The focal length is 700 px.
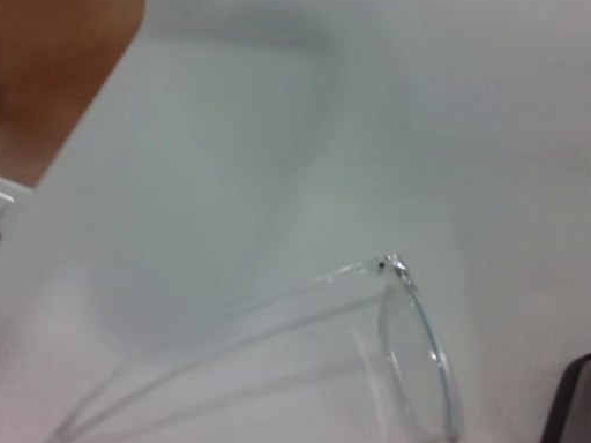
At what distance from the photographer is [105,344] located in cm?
29.4

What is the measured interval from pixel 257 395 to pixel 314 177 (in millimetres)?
101

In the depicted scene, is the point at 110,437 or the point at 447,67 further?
the point at 447,67

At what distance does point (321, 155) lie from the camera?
32.8cm

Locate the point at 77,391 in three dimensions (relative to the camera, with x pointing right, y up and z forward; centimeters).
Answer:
(-8.8, -6.9, 28.7)

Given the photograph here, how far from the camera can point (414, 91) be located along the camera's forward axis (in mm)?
341

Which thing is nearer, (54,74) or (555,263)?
(555,263)

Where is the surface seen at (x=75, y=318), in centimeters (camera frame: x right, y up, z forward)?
(-9.3, -4.1, 29.6)

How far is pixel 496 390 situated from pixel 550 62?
0.543 ft

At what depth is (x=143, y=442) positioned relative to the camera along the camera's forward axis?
282 mm

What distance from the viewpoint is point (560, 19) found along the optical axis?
361mm

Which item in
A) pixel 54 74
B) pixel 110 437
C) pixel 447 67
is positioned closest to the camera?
pixel 110 437

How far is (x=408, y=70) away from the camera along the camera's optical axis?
1.131 ft

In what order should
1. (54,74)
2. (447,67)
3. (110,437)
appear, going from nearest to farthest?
(110,437)
(447,67)
(54,74)

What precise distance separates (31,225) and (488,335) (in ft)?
0.67

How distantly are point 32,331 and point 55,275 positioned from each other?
0.99 inches

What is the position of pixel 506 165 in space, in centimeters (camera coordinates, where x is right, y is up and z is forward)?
(9.9, 2.6, 33.1)

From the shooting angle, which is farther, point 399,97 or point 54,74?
point 54,74

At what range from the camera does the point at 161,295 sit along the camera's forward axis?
0.30 m

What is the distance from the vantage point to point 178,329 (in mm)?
298

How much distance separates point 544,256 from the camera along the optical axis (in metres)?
0.32

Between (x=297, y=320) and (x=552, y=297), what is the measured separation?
112mm

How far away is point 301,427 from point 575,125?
0.19m
